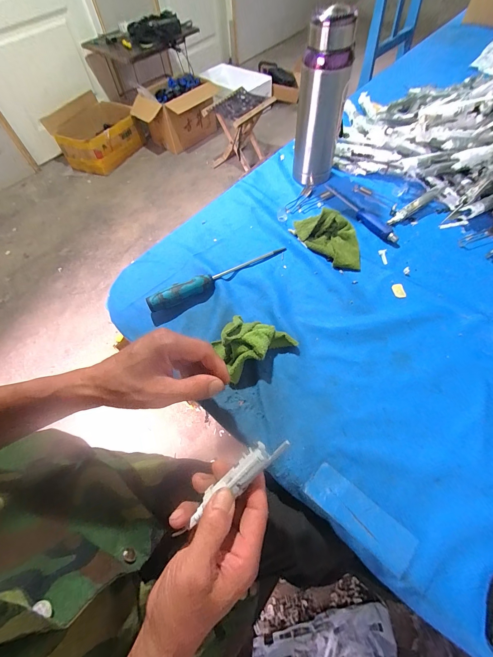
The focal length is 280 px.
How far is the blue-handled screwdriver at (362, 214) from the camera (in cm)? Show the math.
Edges: (325, 187), (397, 243)
True span parallel to the image plane ≈ 17.1 cm
Apparent span = √((397 − 325)² + (243 − 187)²) = 91 px
Distance = focal length × true span ÷ apparent span = 280 × 17.1 ÷ 91 = 52.6 cm
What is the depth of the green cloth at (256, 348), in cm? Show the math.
Edges: (230, 383), (296, 341)
True span parallel to the image plane ≈ 10.7 cm
Apparent span = √((296 − 230)² + (383 − 341)²) = 78 px
Distance = focal length × true span ÷ apparent span = 280 × 10.7 ÷ 78 = 38.4 cm
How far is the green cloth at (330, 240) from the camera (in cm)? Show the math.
Edges: (297, 221), (359, 271)
True span parallel to the image plane ≈ 13.8 cm
Apparent span = √((359 − 297)² + (271 − 221)²) = 80 px
Distance = focal length × true span ÷ apparent span = 280 × 13.8 ÷ 80 = 48.3 cm
